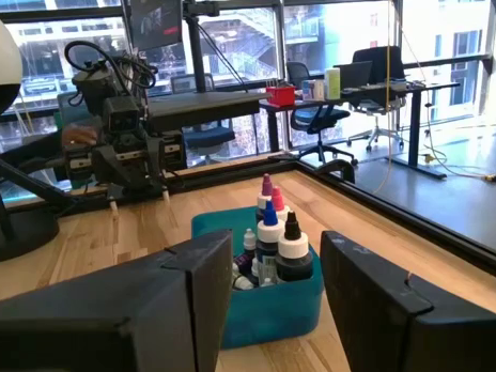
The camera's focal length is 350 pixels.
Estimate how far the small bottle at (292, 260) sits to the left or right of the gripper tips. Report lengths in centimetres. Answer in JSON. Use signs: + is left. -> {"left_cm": -2.9}
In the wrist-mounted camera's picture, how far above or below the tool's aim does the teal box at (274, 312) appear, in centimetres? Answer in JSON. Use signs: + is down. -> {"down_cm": 16.1}
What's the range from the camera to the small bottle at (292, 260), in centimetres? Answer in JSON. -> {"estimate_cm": 31.2}
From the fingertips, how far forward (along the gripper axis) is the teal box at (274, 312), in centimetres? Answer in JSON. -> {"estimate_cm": 15.6}
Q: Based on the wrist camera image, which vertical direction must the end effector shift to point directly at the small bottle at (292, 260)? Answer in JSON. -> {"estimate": "down"}
